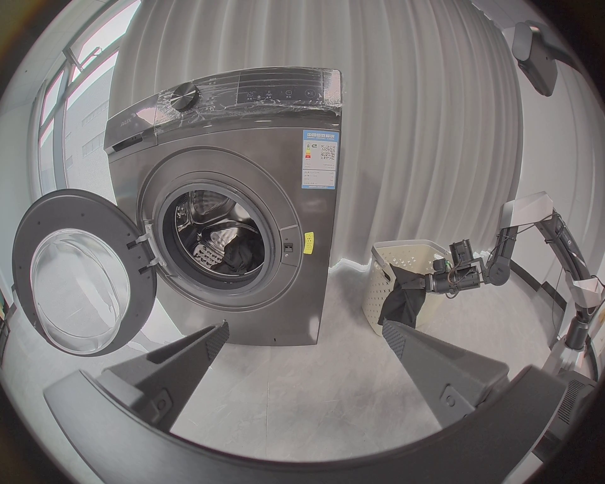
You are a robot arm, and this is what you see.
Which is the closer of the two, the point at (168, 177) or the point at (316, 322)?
point at (168, 177)
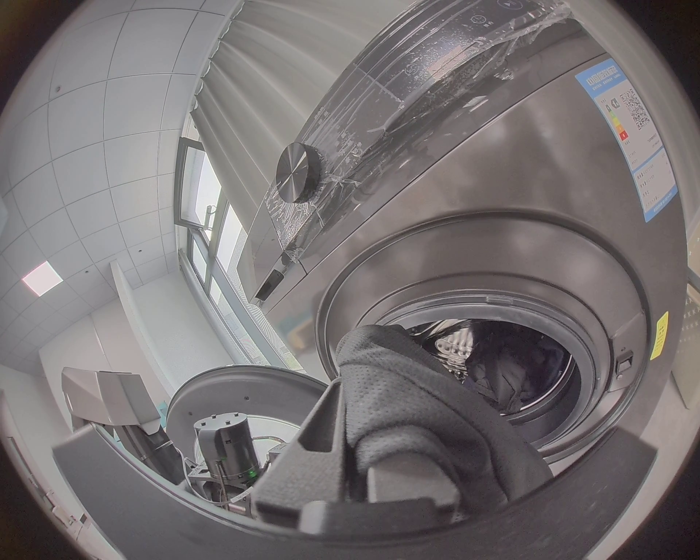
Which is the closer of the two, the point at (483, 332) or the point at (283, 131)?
point at (483, 332)
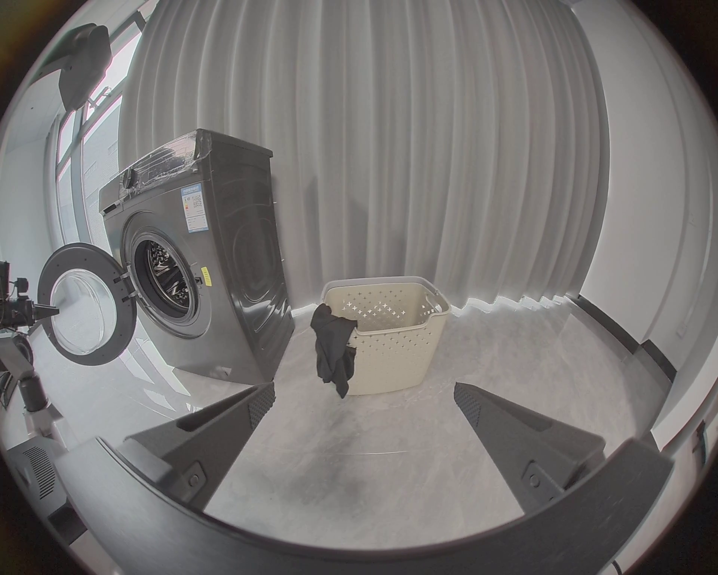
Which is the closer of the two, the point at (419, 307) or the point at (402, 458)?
point at (402, 458)
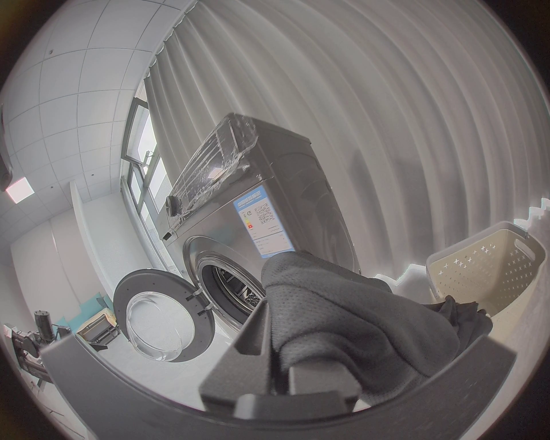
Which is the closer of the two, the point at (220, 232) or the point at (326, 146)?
point at (220, 232)
